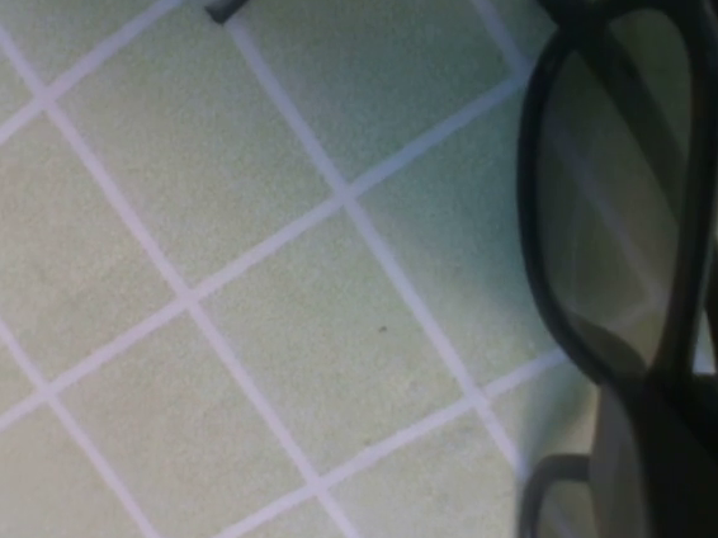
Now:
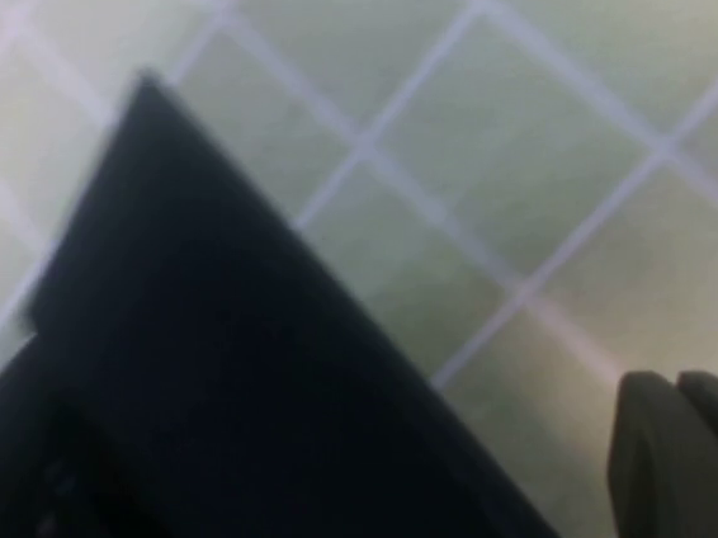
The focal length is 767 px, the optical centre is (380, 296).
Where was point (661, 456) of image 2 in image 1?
on the gripper
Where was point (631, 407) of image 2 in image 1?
on the gripper
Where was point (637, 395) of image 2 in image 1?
on the gripper
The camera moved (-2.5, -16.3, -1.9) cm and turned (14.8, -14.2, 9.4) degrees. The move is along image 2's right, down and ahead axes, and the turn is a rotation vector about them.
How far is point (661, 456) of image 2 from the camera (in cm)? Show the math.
Same point in image 1: it moves with the camera, so can't triangulate
Estimated depth ≈ 9.1 cm
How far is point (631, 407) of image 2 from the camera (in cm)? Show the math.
Same point in image 1: it moves with the camera, so can't triangulate
Estimated depth ≈ 10.7 cm
